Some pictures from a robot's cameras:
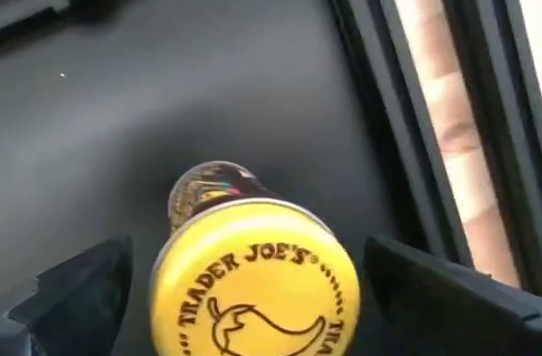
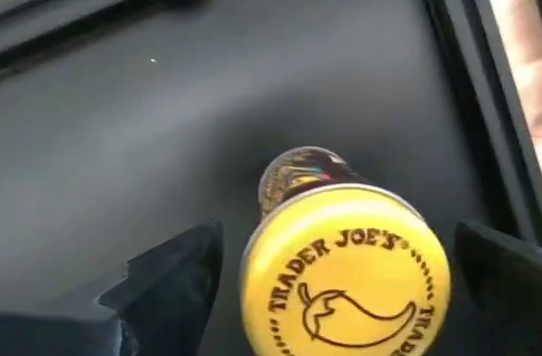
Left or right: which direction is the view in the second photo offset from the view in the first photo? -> left
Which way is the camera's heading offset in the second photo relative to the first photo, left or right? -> left
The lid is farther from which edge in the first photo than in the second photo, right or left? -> right
